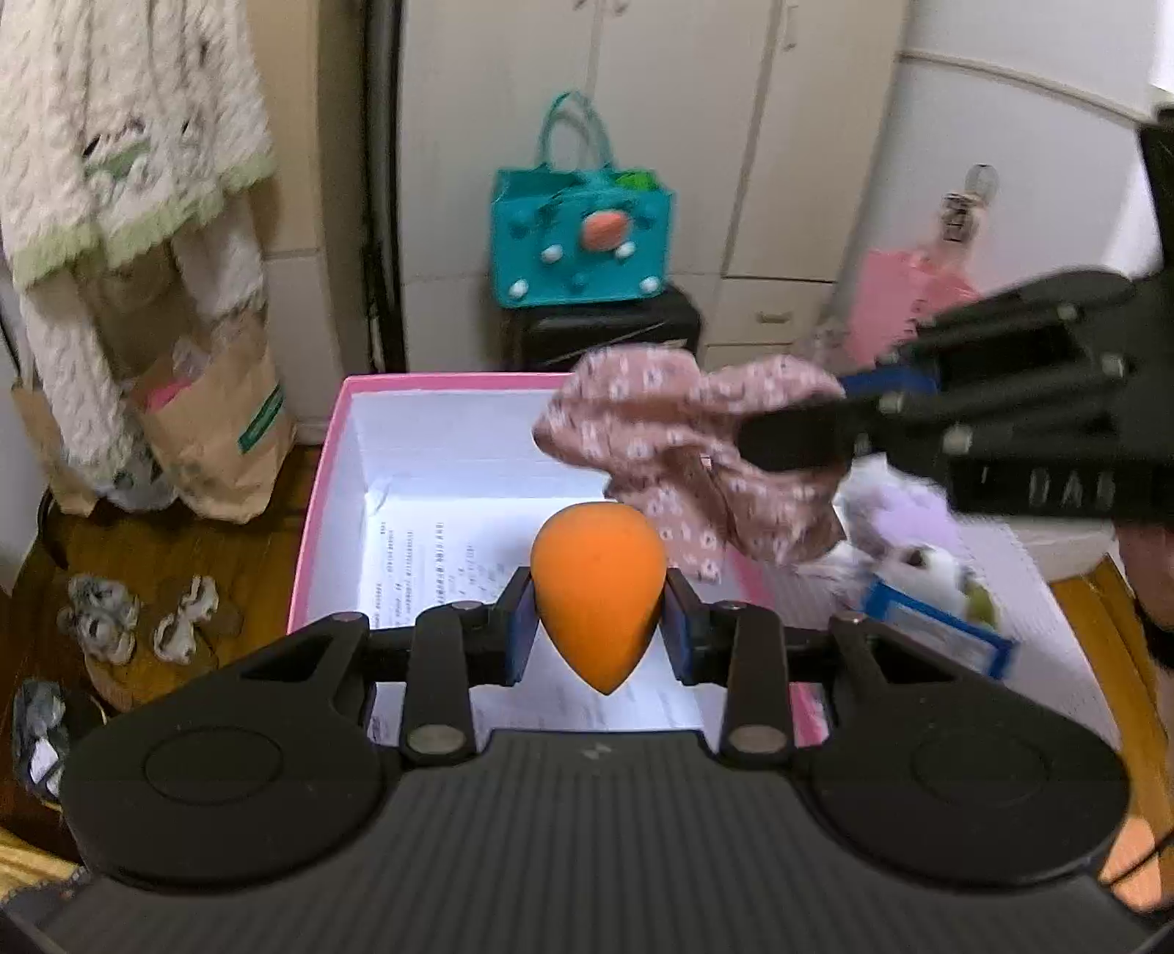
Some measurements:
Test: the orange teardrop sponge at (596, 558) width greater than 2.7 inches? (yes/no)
No.

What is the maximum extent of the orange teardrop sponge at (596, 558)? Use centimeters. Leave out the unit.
5

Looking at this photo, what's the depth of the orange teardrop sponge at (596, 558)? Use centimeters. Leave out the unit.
14

